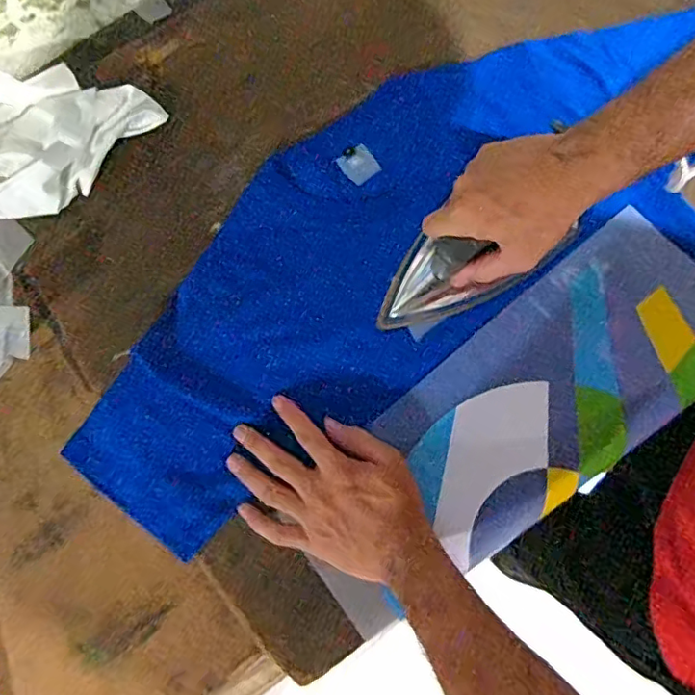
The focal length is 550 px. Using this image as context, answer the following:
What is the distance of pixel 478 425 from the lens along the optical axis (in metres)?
0.50

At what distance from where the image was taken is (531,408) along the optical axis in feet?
1.63

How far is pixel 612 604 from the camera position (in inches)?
21.70

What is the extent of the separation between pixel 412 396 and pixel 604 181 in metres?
0.24

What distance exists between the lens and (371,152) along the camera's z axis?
0.53 metres

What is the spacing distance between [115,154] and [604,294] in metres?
0.50

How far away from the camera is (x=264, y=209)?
0.52 metres

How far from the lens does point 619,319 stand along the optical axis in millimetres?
509

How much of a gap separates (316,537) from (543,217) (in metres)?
0.31

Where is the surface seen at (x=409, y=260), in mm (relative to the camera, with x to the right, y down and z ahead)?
(58, -82, 503)

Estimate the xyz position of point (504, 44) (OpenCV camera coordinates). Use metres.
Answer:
(0.167, -0.320, 0.547)

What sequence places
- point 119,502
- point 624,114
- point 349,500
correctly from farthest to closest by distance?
point 119,502 → point 349,500 → point 624,114

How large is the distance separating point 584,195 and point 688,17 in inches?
13.07

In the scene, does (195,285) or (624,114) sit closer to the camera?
(624,114)

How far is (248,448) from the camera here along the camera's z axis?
0.49 meters

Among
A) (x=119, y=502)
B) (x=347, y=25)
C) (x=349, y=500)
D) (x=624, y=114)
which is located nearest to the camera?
(x=624, y=114)

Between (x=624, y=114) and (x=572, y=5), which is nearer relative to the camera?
(x=624, y=114)

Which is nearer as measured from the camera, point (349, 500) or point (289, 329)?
point (349, 500)

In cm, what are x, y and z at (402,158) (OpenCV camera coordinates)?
(5.6, -19.2, 53.6)

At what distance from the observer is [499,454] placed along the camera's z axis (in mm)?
493

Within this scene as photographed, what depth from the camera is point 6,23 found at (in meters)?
0.50

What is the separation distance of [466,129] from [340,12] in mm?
192

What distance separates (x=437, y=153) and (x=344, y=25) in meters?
0.18
